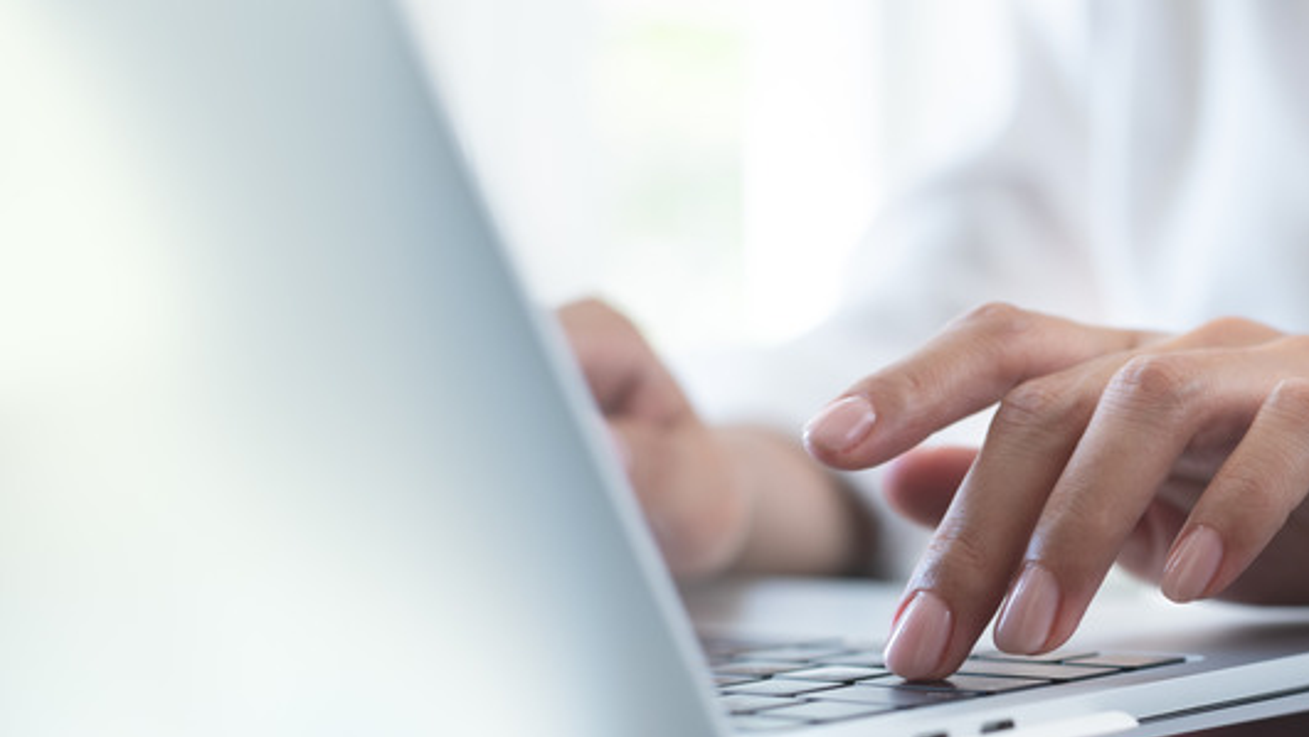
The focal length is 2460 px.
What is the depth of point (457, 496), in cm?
49.4
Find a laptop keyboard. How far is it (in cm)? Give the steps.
Position in the image: (871, 684)
Edge pixels: (718, 688), (1182, 659)
Size in pixels = sqrt((1182 - 718)^2 + (688 - 659)^2) = 465 px
Actual size ≈ 12.5 cm
Depth = focal length * actual size / size in pixels = 2460 * 12.5 / 465 = 66.1 cm
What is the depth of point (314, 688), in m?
0.49
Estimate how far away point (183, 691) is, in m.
0.48
